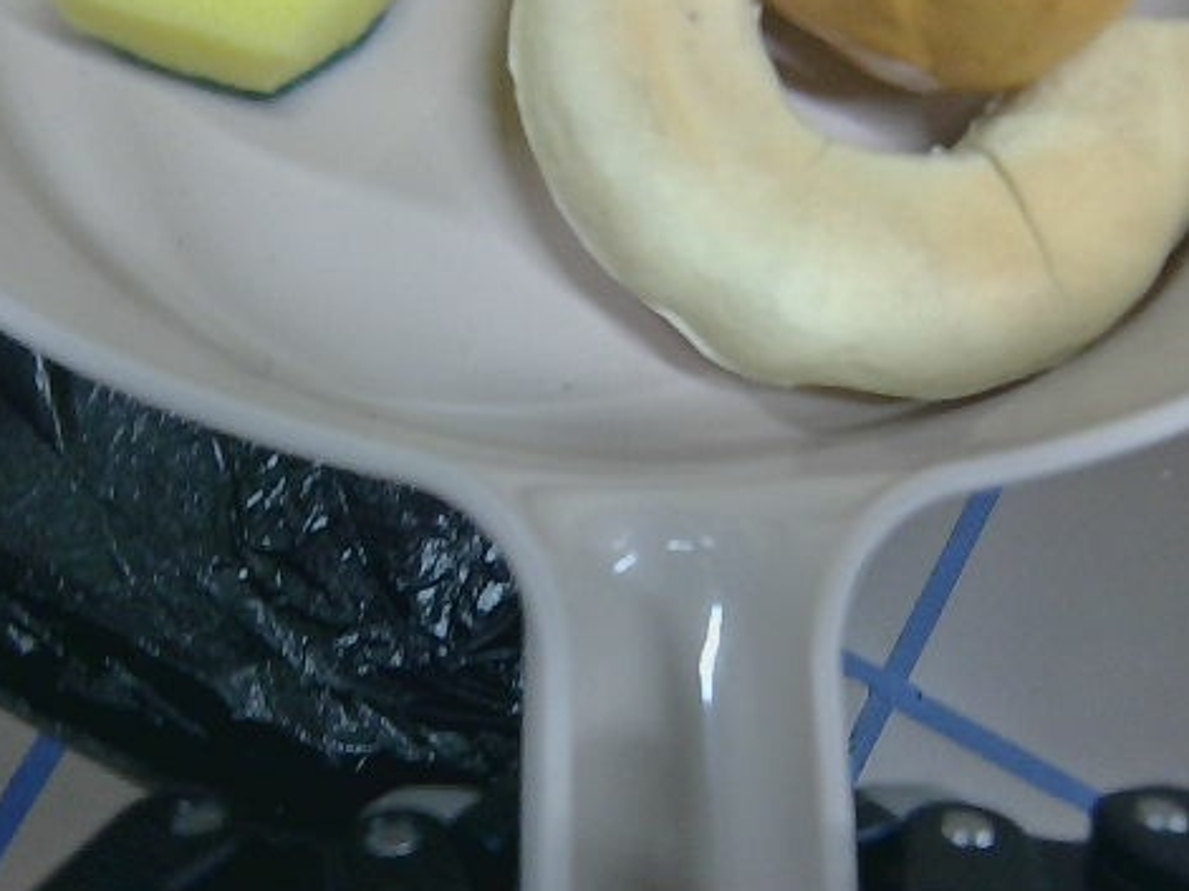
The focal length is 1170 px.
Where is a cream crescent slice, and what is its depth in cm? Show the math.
Position in the image: (814, 220)
Edges: (517, 106), (1181, 235)
Size in the image = √((1181 − 517)² + (235 − 106)²) = 676 px
True size ≈ 9.2 cm
Depth = focal length × true size / size in the image = 1170 × 9.2 / 676 = 15.9 cm
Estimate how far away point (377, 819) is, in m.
0.108
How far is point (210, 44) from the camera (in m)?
0.167
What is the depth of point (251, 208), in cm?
17.3
